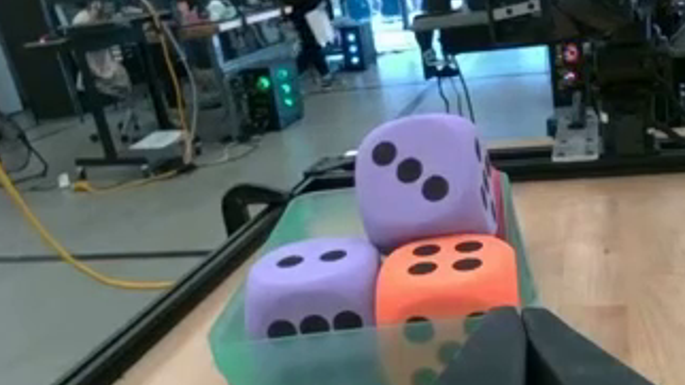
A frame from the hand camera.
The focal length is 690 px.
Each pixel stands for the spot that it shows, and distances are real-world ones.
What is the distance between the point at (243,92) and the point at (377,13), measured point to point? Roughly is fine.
46 inches.
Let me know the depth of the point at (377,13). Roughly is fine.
205 inches.
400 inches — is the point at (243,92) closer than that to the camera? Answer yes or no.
Yes.
